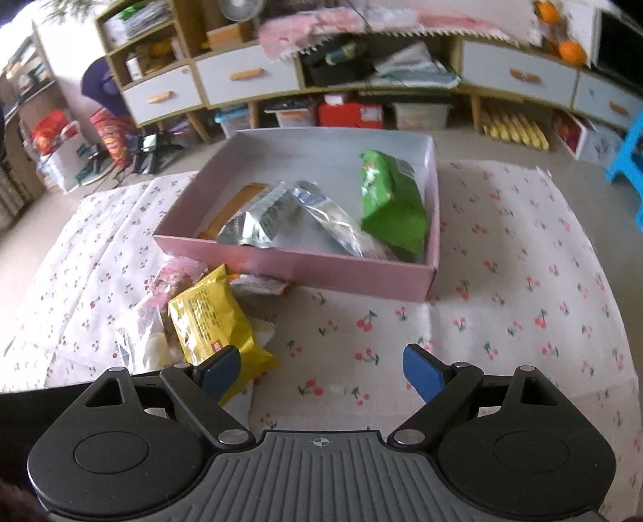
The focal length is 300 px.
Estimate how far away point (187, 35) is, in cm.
72.7
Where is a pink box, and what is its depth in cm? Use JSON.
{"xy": [324, 156], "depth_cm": 35.6}
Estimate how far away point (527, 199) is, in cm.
27.2
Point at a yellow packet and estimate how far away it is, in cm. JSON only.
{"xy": [208, 319], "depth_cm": 18.9}
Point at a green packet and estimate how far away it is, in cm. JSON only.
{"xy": [396, 218], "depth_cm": 23.3}
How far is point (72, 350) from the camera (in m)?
0.24
